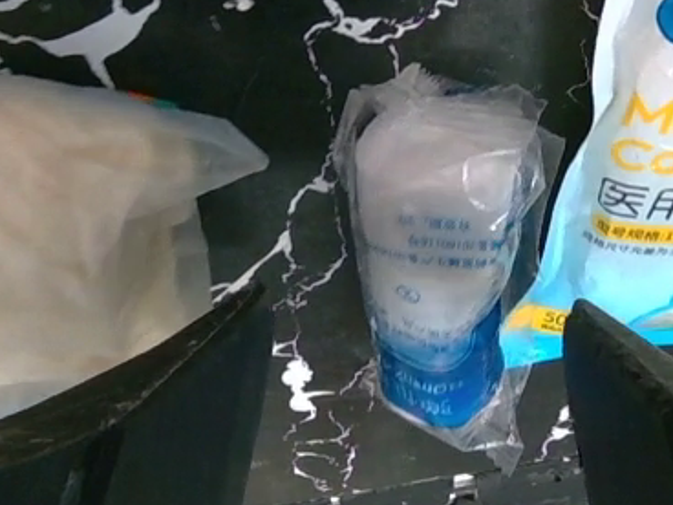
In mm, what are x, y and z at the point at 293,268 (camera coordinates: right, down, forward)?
(-10, 3, 173)

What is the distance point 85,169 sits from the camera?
0.12 m

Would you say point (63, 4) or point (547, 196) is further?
point (547, 196)

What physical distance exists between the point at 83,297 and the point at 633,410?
3.80 inches

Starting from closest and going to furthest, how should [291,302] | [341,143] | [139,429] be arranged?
[139,429] → [341,143] → [291,302]

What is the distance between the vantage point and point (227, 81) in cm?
13.0

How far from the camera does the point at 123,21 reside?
0.390ft

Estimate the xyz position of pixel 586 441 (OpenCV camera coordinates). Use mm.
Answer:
(44, 33, 123)

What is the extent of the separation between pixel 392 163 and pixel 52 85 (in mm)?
56

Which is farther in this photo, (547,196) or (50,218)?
(547,196)

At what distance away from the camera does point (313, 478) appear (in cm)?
26.5

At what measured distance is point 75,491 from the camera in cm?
7.2

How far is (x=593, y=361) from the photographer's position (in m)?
0.12

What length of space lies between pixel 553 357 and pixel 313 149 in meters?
0.11

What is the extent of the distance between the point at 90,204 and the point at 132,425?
1.96 inches

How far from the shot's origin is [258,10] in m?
0.12

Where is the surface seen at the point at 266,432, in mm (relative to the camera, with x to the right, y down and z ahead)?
(-21, 56, 233)

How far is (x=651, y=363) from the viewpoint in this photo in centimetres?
9.9

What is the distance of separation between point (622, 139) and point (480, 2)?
0.04 metres

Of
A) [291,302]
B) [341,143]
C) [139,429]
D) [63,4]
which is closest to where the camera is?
[139,429]

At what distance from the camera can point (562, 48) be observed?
133 mm

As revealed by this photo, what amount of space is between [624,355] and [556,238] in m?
0.06
